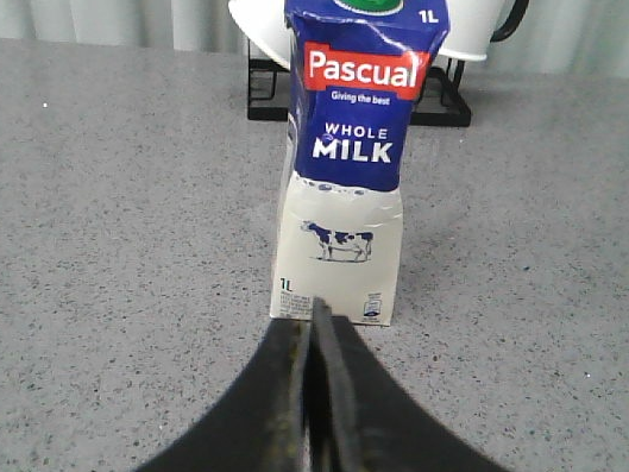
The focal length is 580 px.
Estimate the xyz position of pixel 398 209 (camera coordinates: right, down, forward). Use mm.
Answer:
(43, -13, 299)

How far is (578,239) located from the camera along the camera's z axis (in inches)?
17.68

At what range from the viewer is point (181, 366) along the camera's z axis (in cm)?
32.5

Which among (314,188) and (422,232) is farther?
(422,232)

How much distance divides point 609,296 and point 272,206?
0.246m

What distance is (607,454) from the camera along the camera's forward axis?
302mm

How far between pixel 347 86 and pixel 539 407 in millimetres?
202

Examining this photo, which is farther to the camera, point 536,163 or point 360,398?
point 536,163

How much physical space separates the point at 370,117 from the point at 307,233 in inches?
2.90

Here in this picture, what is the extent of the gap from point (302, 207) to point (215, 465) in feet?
0.770

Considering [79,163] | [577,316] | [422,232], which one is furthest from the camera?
[79,163]

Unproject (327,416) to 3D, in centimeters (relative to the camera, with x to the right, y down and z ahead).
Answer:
(0.2, 2.6, 8.4)

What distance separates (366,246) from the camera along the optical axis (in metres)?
0.309

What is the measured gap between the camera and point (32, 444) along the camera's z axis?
0.928 feet

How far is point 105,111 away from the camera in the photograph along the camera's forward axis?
0.562m

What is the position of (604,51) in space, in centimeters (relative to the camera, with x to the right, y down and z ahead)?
(36.5, -23.2, 73.8)

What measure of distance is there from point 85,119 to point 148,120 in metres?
0.057

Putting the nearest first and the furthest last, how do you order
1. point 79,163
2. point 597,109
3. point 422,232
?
point 422,232 → point 79,163 → point 597,109

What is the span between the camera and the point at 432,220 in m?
0.456

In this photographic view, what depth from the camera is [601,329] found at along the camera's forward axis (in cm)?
37.2

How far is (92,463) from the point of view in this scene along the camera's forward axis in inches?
10.90

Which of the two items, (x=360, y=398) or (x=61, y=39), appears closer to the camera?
(x=360, y=398)

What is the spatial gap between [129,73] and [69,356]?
0.408m
